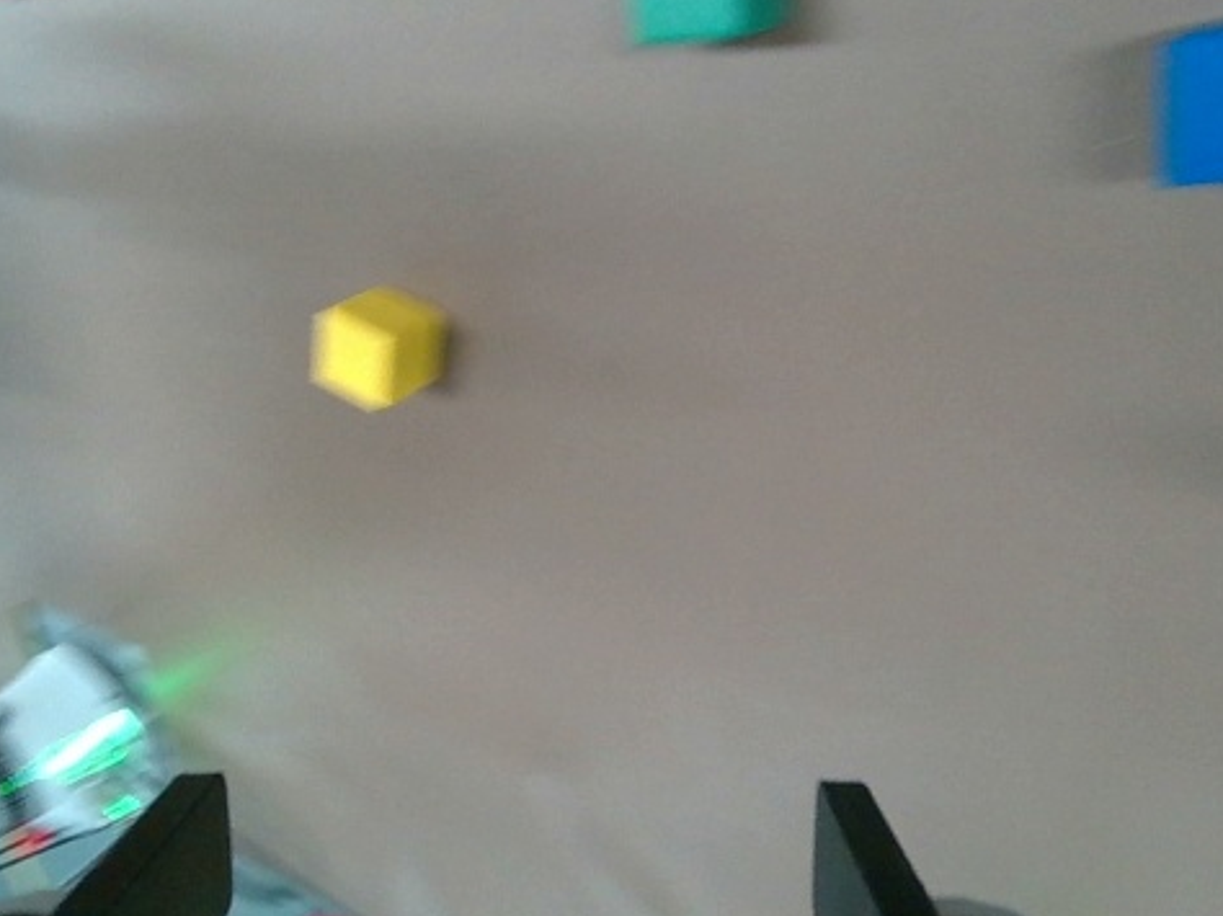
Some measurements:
**For my lab report, what is the width of the yellow block?
[A] 7.7 centimeters
[B] 15.4 centimeters**
A

**How far does the camera sit from the yellow block?
[A] 56.5 centimeters
[B] 82.5 centimeters
[C] 120.4 centimeters**
A

